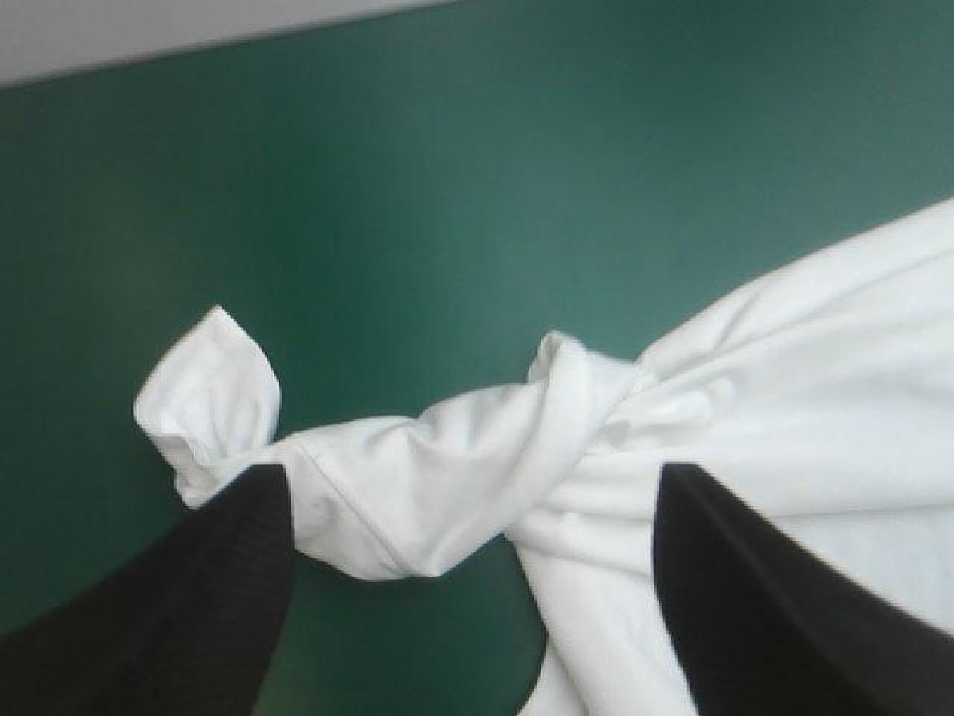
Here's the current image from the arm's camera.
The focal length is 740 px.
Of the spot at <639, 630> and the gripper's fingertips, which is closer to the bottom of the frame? the spot at <639, 630>
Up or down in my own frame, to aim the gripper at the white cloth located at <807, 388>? down
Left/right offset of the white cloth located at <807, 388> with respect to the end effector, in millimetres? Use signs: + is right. 144
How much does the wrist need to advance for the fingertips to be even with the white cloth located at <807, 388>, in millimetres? 184
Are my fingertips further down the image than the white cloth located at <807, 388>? yes
